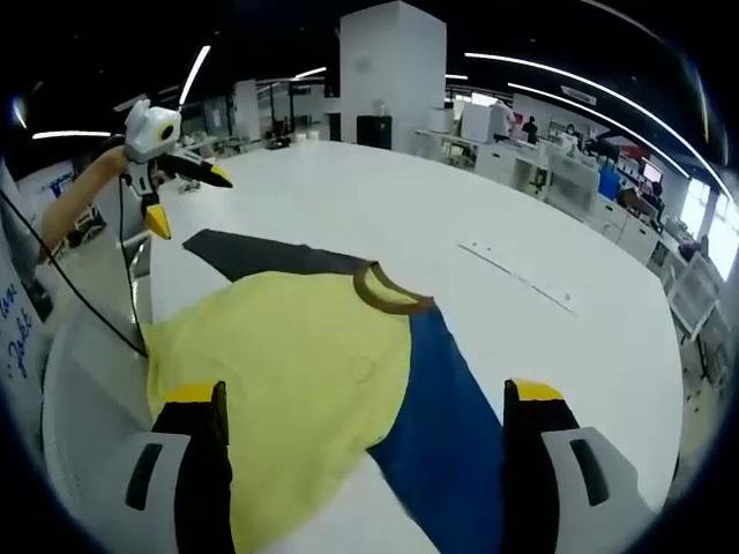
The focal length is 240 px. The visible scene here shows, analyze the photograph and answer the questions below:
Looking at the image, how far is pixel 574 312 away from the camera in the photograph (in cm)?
32.4

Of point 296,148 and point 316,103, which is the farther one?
point 316,103

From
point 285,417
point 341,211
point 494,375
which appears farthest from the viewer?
point 341,211

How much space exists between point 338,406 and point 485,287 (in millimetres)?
299

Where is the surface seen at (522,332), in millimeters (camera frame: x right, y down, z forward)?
(233, 83, 304)

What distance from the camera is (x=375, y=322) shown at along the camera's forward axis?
322mm

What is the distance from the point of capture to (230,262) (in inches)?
16.86

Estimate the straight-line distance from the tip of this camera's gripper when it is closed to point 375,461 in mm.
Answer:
137

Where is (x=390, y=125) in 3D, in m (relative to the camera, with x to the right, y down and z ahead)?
(0.286, -1.761, 2.424)

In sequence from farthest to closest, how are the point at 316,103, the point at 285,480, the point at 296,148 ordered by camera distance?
the point at 316,103, the point at 296,148, the point at 285,480

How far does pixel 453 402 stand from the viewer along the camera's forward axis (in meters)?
0.232

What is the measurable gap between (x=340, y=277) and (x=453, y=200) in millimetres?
464

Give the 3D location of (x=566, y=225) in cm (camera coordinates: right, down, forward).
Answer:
(66.7, -17.3, 59.8)

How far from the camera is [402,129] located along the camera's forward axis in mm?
2491

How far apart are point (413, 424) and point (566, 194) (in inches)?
72.92

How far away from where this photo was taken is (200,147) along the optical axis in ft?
12.291

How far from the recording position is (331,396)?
242 mm

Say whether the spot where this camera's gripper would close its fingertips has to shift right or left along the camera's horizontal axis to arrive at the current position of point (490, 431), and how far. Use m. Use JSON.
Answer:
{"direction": "right", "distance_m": 0.122}

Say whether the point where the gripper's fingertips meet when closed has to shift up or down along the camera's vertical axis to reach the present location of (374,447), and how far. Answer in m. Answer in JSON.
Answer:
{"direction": "down", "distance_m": 0.112}

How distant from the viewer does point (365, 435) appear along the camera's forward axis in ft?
0.666

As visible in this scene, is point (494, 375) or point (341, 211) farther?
point (341, 211)

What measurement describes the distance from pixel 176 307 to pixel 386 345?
0.361m

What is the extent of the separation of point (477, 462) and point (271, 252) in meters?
0.468

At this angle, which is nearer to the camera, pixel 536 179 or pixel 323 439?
pixel 323 439

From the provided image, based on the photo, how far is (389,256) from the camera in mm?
444

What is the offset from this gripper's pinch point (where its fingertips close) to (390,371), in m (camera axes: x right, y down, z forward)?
(0.017, 0.052, 0.137)

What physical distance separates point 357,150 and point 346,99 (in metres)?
2.257
